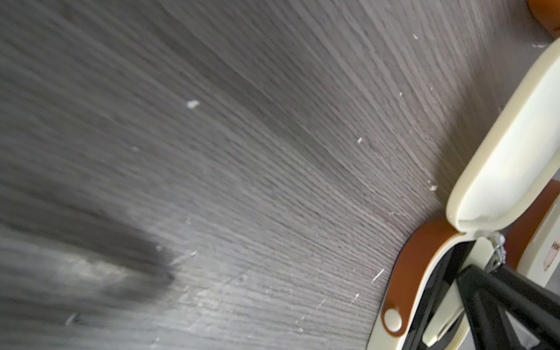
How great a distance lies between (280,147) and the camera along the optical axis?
11.3 cm

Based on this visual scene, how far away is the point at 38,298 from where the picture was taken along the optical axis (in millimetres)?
90

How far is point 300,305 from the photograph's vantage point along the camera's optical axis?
144 mm

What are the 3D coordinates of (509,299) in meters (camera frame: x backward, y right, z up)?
(-0.156, 0.126, -0.064)

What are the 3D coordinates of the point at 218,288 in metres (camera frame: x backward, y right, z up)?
(-0.118, -0.021, -0.038)

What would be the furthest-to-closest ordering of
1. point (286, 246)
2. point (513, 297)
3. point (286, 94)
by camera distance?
1. point (513, 297)
2. point (286, 246)
3. point (286, 94)

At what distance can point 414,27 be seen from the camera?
129 millimetres

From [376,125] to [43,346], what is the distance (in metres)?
0.13

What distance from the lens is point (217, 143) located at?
0.333 ft

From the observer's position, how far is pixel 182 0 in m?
0.09

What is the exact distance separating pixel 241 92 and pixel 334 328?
0.12 metres

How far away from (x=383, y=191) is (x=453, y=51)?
0.07 meters

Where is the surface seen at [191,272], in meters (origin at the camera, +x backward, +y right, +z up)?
(-0.110, -0.028, -0.030)

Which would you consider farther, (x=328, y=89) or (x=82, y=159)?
(x=328, y=89)

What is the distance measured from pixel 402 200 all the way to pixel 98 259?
0.13 metres

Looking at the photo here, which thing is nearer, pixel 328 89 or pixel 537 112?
pixel 328 89

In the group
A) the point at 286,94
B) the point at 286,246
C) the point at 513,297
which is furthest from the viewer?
the point at 513,297

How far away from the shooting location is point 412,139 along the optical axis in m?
0.15

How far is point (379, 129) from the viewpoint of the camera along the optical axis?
13.5cm

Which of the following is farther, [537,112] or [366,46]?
[537,112]

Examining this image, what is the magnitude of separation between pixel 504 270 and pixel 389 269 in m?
0.07

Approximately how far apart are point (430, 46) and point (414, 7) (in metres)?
0.02

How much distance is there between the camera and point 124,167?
91 millimetres
